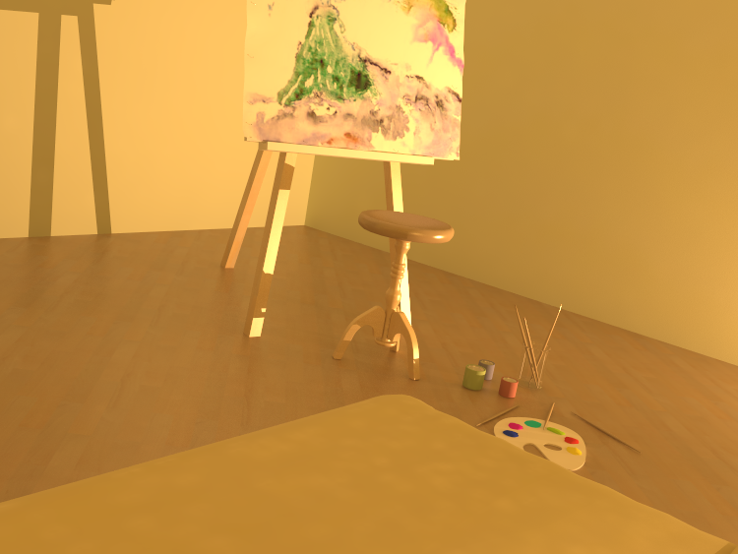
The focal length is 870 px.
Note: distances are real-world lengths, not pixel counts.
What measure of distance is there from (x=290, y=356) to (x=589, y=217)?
2029 mm

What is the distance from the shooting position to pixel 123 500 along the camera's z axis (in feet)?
3.89

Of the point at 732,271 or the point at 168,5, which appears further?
the point at 168,5

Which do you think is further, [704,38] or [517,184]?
[517,184]

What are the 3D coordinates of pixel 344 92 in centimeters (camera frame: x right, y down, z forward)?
(-9, -72, 340)

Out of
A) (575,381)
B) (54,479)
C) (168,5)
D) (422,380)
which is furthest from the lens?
(168,5)

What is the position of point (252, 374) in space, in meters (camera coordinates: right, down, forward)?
(-0.39, 0.33, 2.94)

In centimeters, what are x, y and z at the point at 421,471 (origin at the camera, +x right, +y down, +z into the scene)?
(9, 32, 144)

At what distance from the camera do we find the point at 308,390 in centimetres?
288

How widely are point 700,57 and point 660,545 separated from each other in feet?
10.8

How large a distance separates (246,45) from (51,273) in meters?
1.36

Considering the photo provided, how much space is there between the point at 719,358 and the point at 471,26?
218 centimetres

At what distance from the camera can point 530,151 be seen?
4.70 meters

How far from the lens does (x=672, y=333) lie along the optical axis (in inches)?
169

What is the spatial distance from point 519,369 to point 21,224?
2.51 m

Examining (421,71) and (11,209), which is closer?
(421,71)

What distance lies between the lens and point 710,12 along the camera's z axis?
13.4ft

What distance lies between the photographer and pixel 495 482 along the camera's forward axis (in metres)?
1.45

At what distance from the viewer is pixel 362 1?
3.43 meters

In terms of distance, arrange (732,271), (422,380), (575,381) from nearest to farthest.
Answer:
(422,380), (575,381), (732,271)

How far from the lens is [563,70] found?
179 inches

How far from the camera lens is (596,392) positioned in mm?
3387

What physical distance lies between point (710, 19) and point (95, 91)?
2947mm
